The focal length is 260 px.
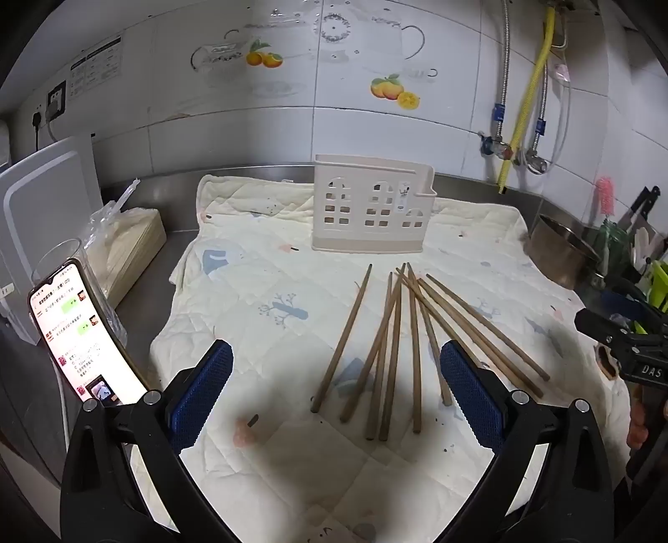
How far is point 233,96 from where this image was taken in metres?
0.35

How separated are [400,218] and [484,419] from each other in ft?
1.15

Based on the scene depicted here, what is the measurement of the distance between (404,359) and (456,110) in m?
0.48

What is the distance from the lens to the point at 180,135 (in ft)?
1.22

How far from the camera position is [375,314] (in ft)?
1.00

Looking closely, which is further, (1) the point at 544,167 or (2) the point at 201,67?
(1) the point at 544,167

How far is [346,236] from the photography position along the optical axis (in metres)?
0.40

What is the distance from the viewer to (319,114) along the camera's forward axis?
400 millimetres

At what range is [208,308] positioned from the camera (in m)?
0.28

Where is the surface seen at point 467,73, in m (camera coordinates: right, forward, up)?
(0.269, 0.362, 0.403)

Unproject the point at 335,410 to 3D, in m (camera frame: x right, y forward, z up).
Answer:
(-0.002, 0.202, -0.124)

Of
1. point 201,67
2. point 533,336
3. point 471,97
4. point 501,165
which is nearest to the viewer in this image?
point 533,336

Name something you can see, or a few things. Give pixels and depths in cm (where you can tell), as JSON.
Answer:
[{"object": "cream utensil holder", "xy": [372, 209], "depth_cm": 37.2}, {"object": "clear glass", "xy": [63, 255]}, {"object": "white board", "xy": [46, 217]}, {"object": "lit phone", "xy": [79, 334]}, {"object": "steel counter", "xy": [142, 301], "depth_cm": 28.9}]

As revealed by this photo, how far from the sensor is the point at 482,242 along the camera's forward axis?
0.49m

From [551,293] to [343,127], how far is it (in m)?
0.50

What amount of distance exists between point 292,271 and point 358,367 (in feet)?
0.57

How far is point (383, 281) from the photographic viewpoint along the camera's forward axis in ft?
1.17

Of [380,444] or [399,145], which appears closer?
[380,444]
